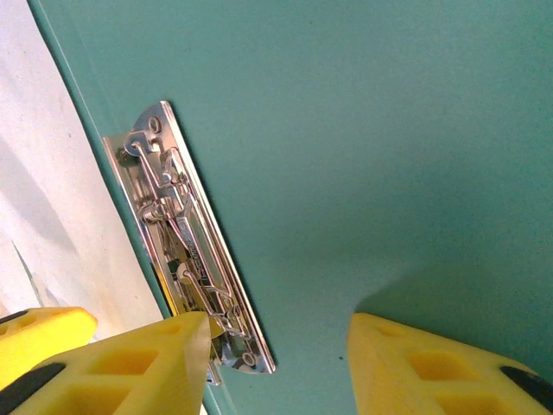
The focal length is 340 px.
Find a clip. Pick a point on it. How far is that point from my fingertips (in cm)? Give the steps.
Where the fingertips would meet: pixel (279, 329), depth ≈ 9.4 cm
Clip: pixel (187, 235), depth ≈ 11.4 cm
Ahead = object depth − fingertip depth = 11.4 − 9.4 = 2.0 cm
Right of the fingertips ≈ -3.1 cm
Down from the fingertips ≈ -2.4 cm
Distance = √(ahead² + right² + down²) = √(2.0² + (-3.1)² + (-2.4)²) = 4.4 cm
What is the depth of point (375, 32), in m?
0.06
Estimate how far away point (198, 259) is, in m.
0.12
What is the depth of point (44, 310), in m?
0.18
